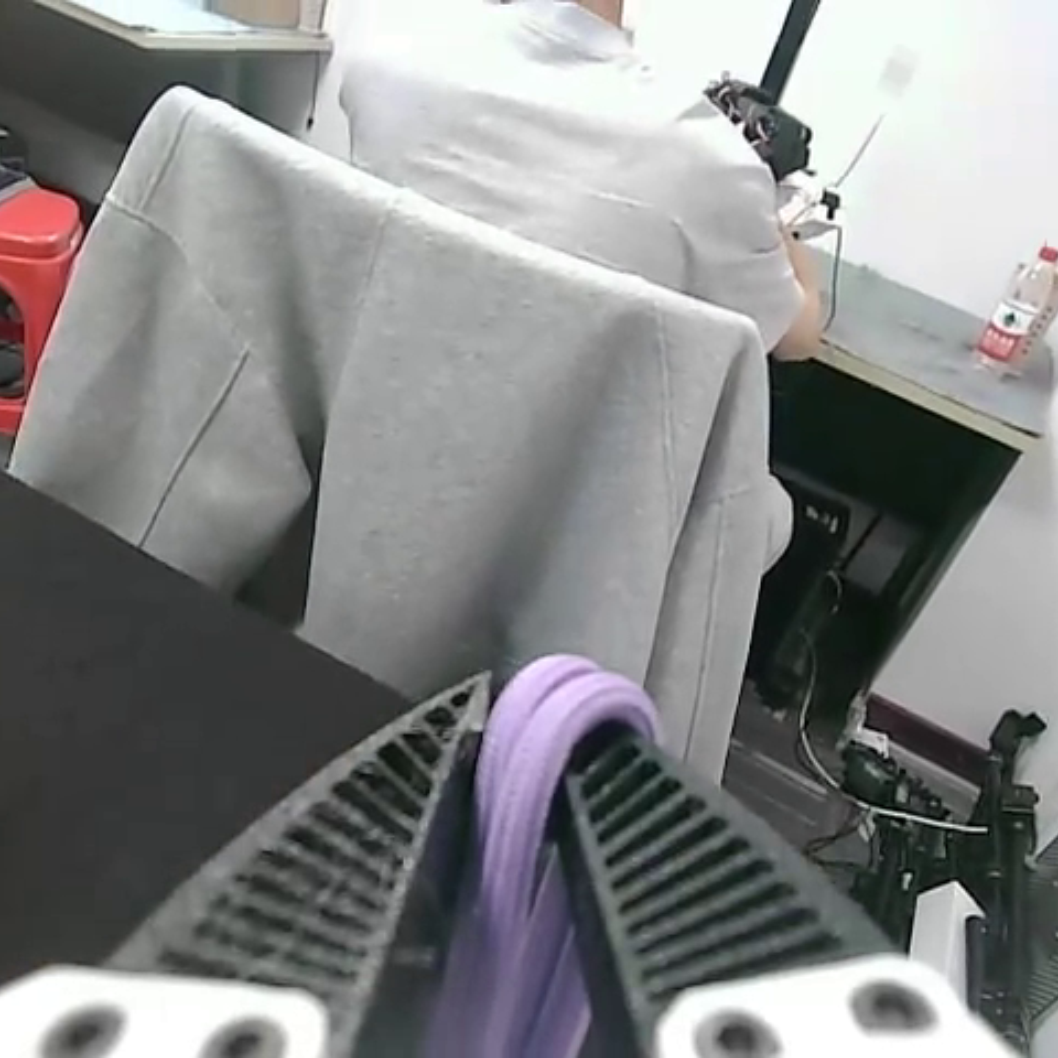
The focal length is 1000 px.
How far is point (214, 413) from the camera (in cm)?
79.2
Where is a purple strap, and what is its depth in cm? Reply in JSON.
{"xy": [512, 992], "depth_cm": 11.8}
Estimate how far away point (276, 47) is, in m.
2.15
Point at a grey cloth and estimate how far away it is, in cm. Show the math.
Location: (492, 441)
Edges: (68, 298), (759, 581)
Apparent size = √((759 − 68)² + (581 − 298)²) = 747 px
True size ≈ 57.7 cm
Distance = focal length × true size ÷ apparent size = 1000 × 57.7 ÷ 747 = 77.2 cm
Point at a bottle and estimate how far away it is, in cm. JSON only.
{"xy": [1032, 292], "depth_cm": 176.7}
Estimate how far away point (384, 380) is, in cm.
73.6
